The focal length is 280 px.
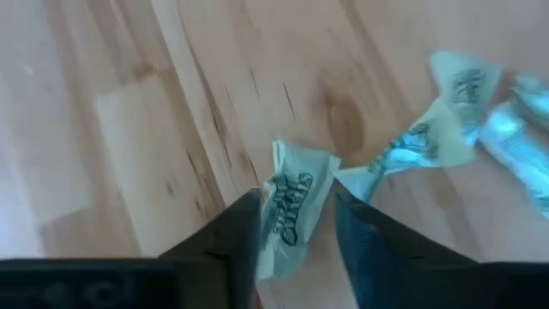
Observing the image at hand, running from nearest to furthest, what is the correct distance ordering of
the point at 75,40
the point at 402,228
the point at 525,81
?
the point at 402,228
the point at 525,81
the point at 75,40

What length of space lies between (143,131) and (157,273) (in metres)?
0.113

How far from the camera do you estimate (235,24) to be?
0.138m

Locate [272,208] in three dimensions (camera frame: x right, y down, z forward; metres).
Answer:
(-0.002, 0.022, 0.121)

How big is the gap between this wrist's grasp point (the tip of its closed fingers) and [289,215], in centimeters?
1.4

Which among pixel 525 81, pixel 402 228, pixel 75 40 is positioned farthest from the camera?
pixel 75 40

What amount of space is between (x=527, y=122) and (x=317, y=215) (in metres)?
0.100

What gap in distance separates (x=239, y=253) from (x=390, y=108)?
0.325 ft

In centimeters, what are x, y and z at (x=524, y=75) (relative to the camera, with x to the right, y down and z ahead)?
(11.0, -3.6, 12.2)

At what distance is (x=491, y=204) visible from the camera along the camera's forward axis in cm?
12.2

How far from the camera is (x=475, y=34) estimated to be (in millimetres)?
131

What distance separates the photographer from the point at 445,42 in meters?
0.132

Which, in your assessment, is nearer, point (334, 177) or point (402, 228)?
point (402, 228)

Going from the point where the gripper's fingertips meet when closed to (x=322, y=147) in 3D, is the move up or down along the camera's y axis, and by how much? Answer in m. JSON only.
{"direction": "up", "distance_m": 0.024}

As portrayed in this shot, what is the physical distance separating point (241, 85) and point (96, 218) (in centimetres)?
9.3

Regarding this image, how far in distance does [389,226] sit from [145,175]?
0.108 m

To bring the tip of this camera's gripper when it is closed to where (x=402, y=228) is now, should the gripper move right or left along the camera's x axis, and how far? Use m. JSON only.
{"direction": "right", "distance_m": 0.024}

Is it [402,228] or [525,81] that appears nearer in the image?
[402,228]

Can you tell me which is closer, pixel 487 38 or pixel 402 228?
pixel 402 228

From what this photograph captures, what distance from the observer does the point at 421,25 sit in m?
0.133

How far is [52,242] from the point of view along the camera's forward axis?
12.9cm

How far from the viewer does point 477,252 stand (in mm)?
120

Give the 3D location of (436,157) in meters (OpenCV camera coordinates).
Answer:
(0.067, 0.000, 0.116)

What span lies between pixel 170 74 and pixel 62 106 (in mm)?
57

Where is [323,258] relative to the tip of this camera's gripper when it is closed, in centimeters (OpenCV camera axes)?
(1.1, 2.6, 1.3)

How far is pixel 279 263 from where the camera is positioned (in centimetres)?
12.0

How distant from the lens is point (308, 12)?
13.7 centimetres
